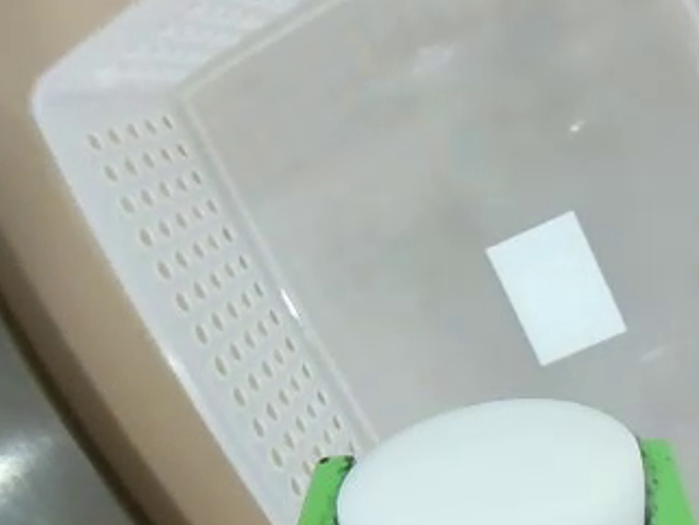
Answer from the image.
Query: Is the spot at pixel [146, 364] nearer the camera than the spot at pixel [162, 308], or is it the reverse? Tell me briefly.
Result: That would be the spot at pixel [162, 308].
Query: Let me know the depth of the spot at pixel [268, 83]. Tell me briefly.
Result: Approximately 289 mm.
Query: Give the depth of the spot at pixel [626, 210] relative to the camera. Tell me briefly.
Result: Roughly 271 mm.
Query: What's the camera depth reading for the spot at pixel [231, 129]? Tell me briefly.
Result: 295 mm from the camera.
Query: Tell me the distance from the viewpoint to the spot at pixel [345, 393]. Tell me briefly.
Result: Maybe 310 mm.
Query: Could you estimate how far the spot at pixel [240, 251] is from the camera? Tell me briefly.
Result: Roughly 295 mm.
